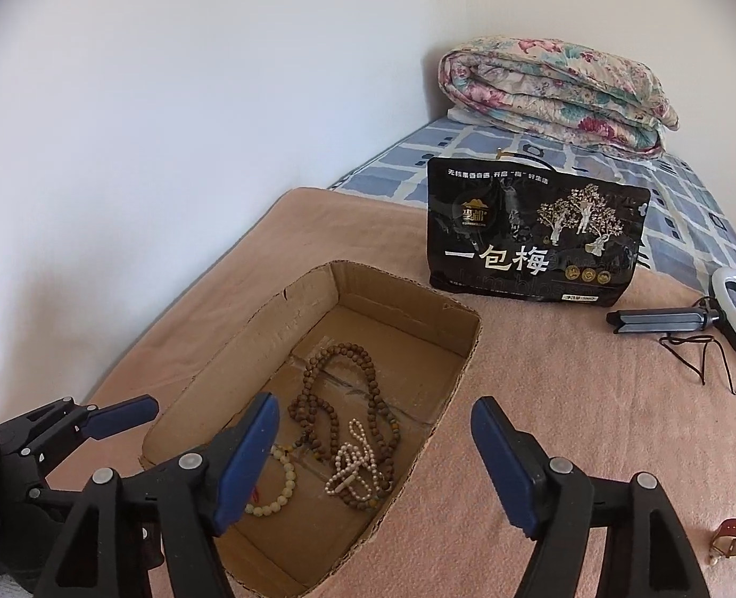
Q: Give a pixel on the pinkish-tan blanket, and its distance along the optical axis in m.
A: (555,446), 0.220 meters
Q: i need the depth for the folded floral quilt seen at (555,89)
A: ~0.673 meters.
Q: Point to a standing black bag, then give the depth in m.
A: (534,238), 0.297 meters
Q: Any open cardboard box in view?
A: Yes.
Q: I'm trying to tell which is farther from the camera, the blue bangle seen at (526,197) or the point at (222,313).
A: Not in frame.
